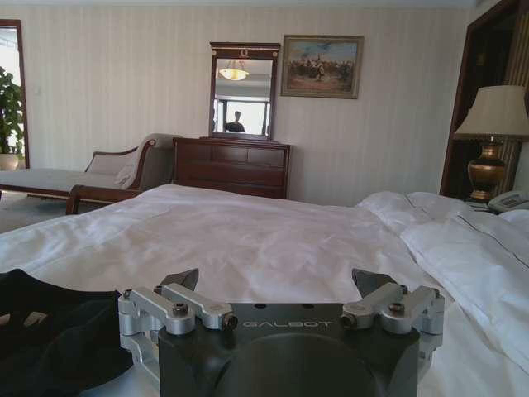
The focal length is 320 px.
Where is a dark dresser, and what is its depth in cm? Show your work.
Location: (245, 167)
Endpoints: (175, 162), (287, 170)
Size in pixels = sqrt((287 - 175)^2 + (170 - 162)^2) = 112 px
Physical size ≈ 112.0 cm
Depth = focal length * physical size / size in pixels = 320 * 112.0 / 112 = 320.0 cm
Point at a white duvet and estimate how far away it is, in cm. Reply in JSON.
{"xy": [258, 250], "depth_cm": 82.2}
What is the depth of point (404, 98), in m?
3.23
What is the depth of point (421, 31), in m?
3.11
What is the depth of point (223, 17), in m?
3.39
